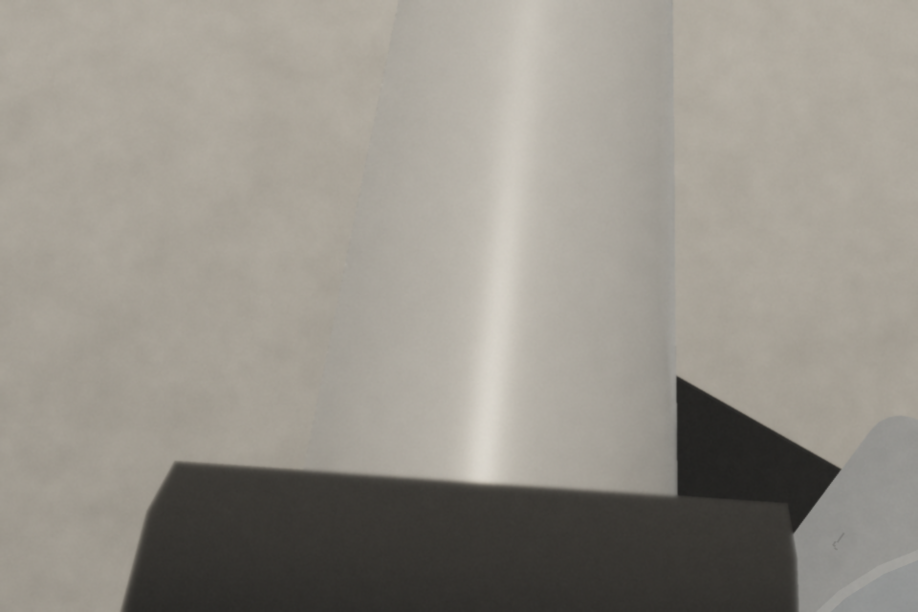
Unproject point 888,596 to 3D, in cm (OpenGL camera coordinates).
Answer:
(14.0, -9.5, -68.1)

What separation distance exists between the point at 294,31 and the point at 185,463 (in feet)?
5.228

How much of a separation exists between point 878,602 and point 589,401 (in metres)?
0.424

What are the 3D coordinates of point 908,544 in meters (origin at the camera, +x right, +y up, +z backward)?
(0.161, -0.085, -0.745)

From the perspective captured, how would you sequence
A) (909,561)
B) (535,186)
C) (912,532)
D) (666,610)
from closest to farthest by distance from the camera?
(666,610) < (535,186) < (909,561) < (912,532)

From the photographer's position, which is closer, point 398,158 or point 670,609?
point 670,609

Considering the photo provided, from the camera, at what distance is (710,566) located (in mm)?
244

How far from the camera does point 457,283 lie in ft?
0.988

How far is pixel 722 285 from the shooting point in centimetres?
173.1

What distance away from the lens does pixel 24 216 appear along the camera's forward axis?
1777 millimetres

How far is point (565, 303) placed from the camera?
30.0 cm

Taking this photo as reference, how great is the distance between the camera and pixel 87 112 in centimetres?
181.1

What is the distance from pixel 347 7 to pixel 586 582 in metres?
1.628

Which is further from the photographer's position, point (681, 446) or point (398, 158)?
point (681, 446)

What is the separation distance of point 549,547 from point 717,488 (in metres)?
0.519

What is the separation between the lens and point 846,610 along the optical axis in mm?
665

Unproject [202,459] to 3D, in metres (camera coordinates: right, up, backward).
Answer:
(-0.208, -0.125, -1.692)

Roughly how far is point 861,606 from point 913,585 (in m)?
0.019

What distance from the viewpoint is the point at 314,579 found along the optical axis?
0.242m

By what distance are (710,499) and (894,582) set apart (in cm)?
42.3

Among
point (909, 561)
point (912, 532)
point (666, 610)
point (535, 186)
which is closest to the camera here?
point (666, 610)

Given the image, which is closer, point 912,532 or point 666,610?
point 666,610

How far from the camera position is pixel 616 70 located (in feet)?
1.171
